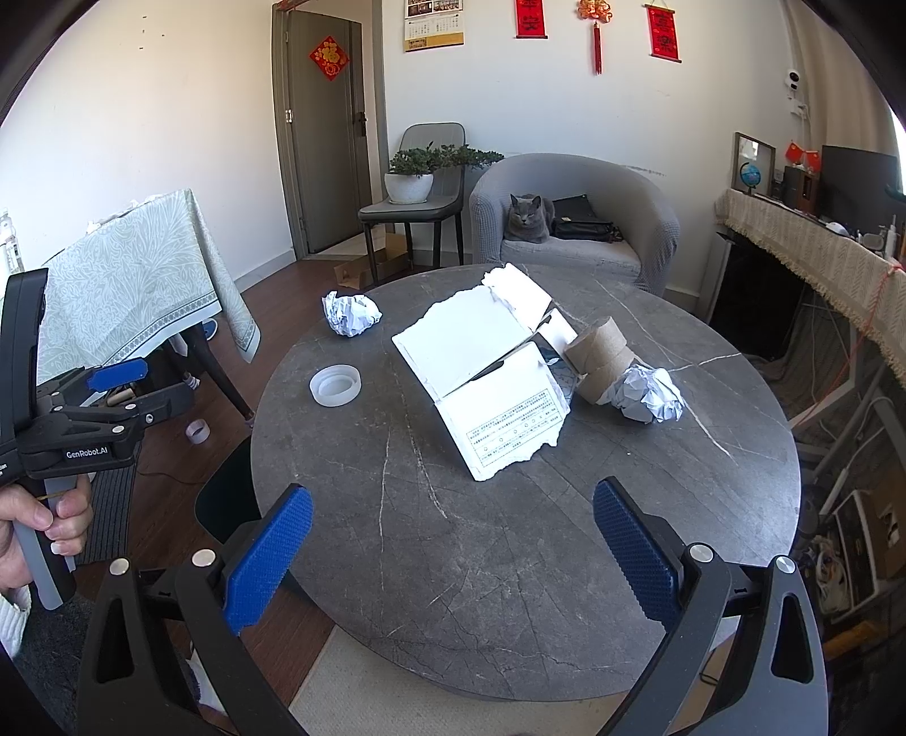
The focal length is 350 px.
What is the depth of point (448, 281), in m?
0.429
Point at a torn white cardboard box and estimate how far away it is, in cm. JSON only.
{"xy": [487, 374], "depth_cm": 21.2}
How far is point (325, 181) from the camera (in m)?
2.216
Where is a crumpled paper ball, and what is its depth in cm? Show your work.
Pixel: (351, 313)
Endpoints: (328, 324), (368, 297)
Apparent span = √((368 − 328)² + (324 − 297)²) = 48 px
Physical span ≈ 4.6 cm
Distance = focal length × physical span ÷ apparent span = 350 × 4.6 ÷ 48 = 33.5 cm
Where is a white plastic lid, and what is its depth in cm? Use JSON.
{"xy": [336, 385], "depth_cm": 26.8}
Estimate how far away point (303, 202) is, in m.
2.119
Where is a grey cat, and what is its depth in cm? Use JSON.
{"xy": [530, 218], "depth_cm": 101.9}
